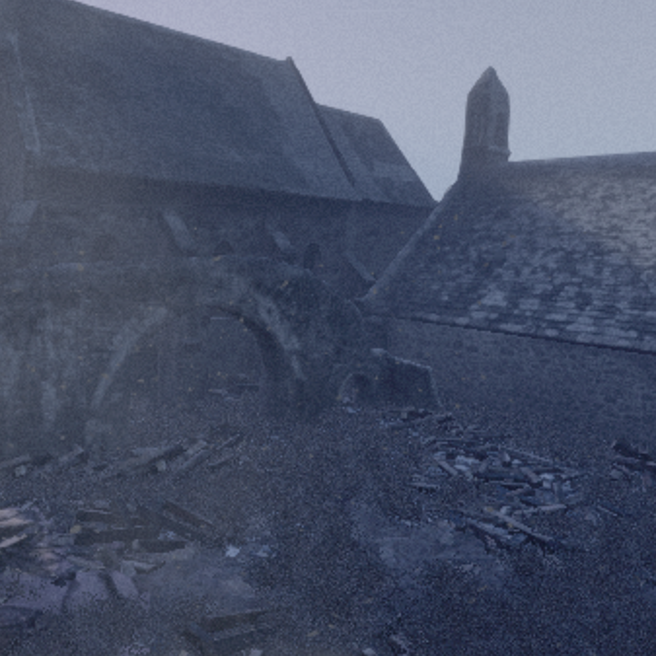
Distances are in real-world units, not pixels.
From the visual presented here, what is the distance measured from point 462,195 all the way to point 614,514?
16499 mm

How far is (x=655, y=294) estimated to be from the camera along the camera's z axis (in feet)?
61.2

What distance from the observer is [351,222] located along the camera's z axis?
25554 mm

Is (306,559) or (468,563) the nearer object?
(306,559)

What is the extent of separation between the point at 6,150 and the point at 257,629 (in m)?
14.9

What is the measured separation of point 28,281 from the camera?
12.8m

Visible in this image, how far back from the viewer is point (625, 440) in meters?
17.2

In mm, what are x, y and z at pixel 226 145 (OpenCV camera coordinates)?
(-3645, -6574, 21659)

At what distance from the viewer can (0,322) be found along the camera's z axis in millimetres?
12484

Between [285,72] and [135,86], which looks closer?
[135,86]

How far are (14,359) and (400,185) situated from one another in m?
20.2

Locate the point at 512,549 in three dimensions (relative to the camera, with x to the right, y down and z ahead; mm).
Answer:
(3102, 3728, 11070)

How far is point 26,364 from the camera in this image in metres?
13.0

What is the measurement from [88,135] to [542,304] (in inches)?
589

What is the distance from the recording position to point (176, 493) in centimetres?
1206

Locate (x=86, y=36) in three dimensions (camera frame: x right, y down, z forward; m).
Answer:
(-8.12, -9.83, 19.86)

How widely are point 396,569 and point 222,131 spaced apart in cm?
1655

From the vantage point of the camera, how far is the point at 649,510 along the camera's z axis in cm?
1307

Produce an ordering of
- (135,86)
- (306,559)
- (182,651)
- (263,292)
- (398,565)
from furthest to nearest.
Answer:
1. (135,86)
2. (263,292)
3. (398,565)
4. (306,559)
5. (182,651)

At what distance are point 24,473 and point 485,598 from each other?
904cm

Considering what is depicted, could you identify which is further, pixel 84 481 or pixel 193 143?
pixel 193 143

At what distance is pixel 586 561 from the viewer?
10823 millimetres

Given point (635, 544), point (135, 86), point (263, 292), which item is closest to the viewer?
point (635, 544)
